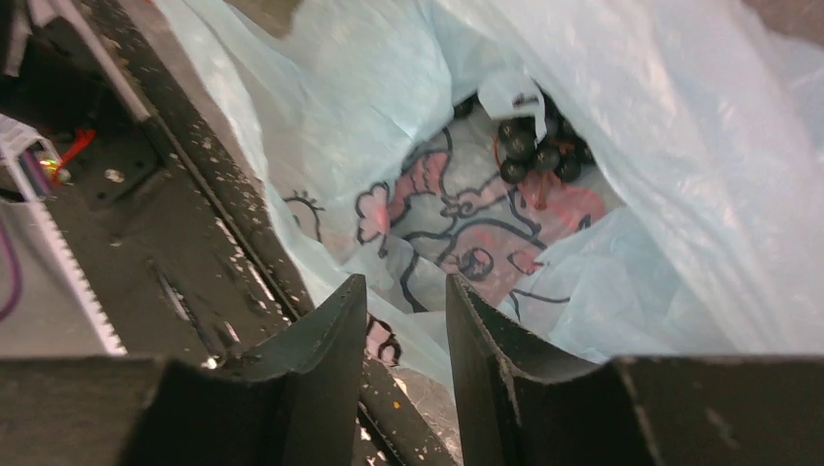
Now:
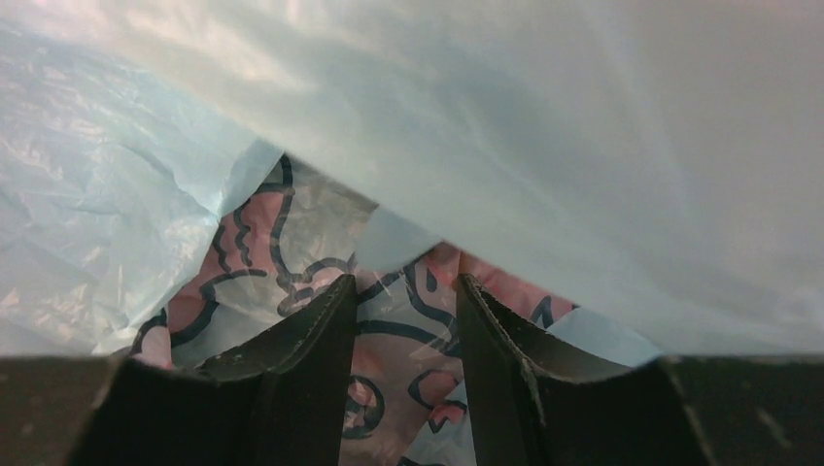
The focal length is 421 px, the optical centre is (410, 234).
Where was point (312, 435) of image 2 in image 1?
on the gripper
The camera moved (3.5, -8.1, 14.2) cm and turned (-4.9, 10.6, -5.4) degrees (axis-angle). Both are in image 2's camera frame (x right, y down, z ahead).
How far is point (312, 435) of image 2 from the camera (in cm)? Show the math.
In image 1: it moves with the camera, so can't triangulate
Depth: about 8.0 cm
